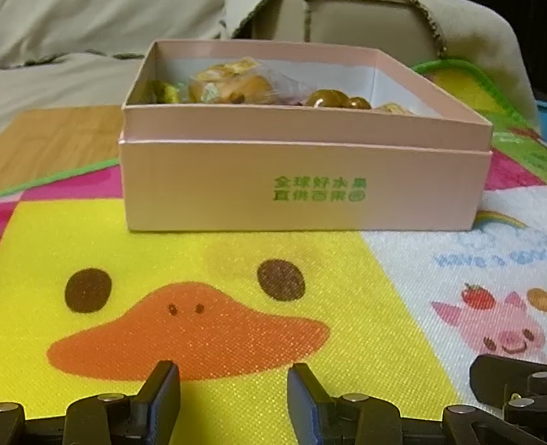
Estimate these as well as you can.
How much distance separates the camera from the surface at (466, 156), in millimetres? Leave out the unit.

251

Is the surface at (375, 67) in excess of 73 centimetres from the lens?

no

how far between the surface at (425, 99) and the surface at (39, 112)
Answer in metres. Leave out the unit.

0.366

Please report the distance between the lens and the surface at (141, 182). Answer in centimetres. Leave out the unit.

23.4

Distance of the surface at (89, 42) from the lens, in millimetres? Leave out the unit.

962

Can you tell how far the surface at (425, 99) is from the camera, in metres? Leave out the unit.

0.319

